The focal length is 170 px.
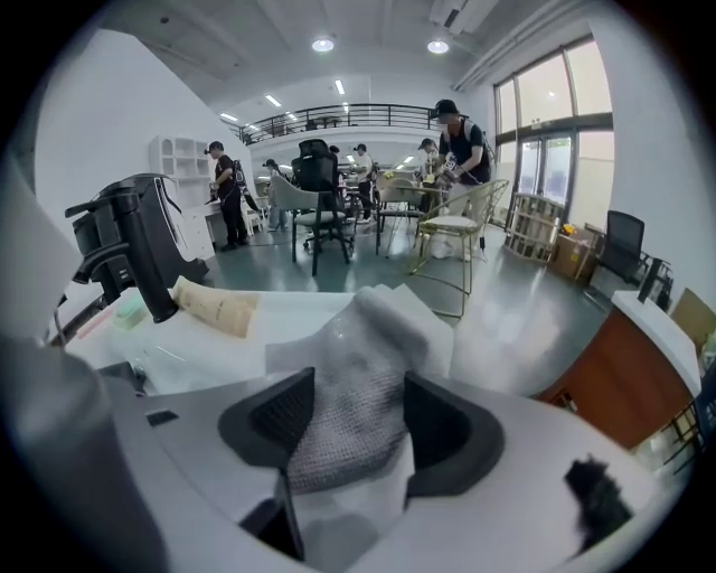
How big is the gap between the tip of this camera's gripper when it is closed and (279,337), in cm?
8.0

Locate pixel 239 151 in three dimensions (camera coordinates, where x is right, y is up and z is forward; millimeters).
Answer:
(-2659, 3011, 2595)

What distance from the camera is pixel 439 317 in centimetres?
88.2

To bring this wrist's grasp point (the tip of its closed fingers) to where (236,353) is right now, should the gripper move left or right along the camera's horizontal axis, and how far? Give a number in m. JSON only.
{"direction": "left", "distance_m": 0.108}

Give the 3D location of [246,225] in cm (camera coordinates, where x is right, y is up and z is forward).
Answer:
(-231.8, 128.4, 290.6)

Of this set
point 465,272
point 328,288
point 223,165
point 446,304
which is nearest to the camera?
point 446,304

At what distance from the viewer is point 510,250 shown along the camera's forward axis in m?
2.03

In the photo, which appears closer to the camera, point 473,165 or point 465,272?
point 473,165

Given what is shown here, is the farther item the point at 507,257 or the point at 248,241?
the point at 248,241

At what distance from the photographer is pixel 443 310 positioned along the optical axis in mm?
929

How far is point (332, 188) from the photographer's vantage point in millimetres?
1443

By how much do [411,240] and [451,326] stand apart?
66.35 inches

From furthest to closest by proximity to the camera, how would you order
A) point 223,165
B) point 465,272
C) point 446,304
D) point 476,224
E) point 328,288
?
point 223,165, point 465,272, point 328,288, point 446,304, point 476,224

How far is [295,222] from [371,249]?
871 mm

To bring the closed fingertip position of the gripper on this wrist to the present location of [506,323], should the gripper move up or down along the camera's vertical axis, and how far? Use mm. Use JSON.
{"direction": "down", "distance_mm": 153}

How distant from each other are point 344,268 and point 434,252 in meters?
0.98

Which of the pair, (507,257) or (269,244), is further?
(269,244)

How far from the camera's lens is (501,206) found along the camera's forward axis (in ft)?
11.74

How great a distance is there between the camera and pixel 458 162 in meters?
1.14

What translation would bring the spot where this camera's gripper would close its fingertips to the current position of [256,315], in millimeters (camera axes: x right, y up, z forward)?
(-103, 26, 53)

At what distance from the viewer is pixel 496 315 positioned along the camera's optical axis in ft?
2.87

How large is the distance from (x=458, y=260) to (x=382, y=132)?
485.8 cm

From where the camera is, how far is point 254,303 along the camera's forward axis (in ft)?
0.53

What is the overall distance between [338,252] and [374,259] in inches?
16.85

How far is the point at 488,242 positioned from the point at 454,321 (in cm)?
245.4

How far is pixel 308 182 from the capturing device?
4.695 feet

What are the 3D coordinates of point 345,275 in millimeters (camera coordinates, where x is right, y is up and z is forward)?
(-128, 103, 1317)
